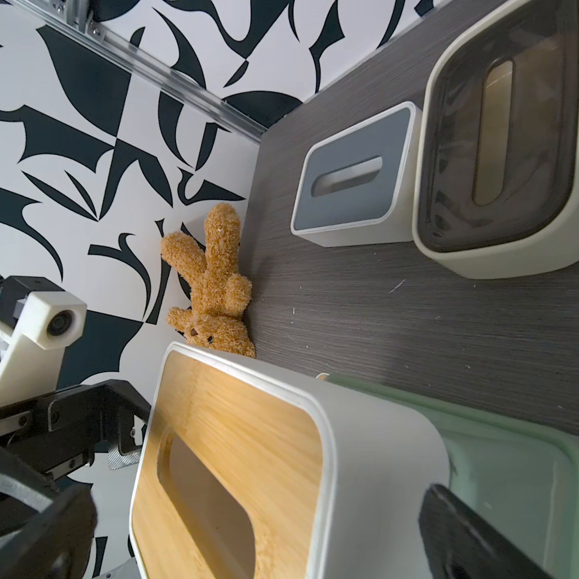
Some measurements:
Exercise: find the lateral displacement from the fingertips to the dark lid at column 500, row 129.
About 0.182 meters right.
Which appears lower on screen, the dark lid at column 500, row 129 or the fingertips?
In the camera image, the fingertips appear lower than the dark lid at column 500, row 129.
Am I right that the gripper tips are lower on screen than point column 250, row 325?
Yes.
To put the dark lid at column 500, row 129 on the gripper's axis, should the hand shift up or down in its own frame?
Shift up.
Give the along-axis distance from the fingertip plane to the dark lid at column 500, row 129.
0.230 meters ahead.
